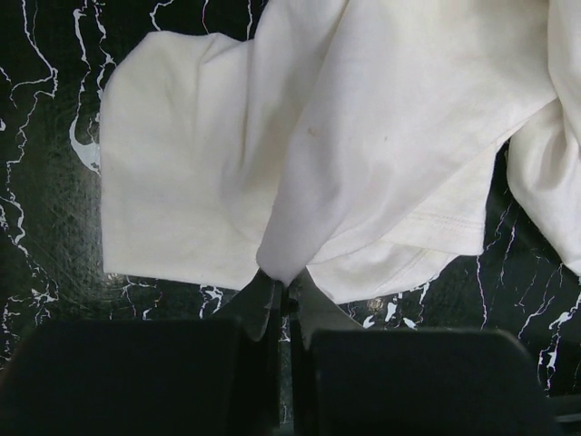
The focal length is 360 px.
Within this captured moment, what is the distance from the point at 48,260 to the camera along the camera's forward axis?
18.5 centimetres

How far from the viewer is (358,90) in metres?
0.160

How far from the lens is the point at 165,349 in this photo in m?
0.032

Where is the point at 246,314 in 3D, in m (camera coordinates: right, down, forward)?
(-0.011, 0.023, 0.086)

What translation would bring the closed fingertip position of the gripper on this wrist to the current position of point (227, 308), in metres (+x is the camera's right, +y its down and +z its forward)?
(-0.015, 0.003, -0.057)

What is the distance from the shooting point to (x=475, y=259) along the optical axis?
0.251 meters

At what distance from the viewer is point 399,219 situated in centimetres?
20.0

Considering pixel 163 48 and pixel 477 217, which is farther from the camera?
pixel 477 217

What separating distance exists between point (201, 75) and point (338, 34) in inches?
2.49

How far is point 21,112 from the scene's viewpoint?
0.166 metres

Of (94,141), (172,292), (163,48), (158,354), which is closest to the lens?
(158,354)

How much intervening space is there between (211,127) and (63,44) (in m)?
0.080

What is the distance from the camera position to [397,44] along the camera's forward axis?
170mm

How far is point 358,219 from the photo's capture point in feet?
0.616

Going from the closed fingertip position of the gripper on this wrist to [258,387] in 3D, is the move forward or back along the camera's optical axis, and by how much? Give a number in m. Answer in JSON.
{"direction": "back", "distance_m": 0.097}

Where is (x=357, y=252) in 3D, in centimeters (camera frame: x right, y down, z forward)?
(3.9, 1.8, 21.0)

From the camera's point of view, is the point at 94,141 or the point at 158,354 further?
the point at 94,141

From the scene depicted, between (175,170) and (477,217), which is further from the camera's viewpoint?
(477,217)

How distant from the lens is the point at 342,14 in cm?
15.1

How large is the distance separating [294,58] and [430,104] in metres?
0.081

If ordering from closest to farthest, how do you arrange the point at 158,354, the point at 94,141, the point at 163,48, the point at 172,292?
the point at 158,354, the point at 163,48, the point at 94,141, the point at 172,292

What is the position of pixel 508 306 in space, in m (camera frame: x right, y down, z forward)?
(0.168, 0.066, 0.271)

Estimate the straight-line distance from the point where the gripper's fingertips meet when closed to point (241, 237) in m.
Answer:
0.057

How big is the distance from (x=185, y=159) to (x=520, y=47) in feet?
0.612

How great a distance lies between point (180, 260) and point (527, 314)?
0.877 feet

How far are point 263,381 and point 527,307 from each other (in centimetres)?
29.8

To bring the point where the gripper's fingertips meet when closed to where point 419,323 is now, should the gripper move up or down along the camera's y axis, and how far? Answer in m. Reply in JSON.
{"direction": "down", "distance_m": 0.055}
